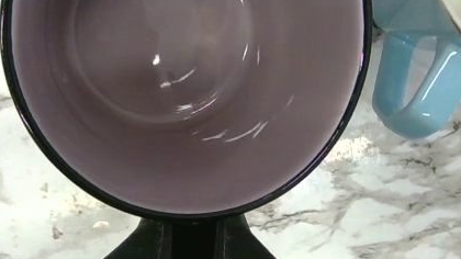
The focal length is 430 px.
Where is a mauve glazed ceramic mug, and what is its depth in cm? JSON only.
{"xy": [183, 48], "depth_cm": 13.3}
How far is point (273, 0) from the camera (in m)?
0.121
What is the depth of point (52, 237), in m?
0.281
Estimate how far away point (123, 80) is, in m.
0.130
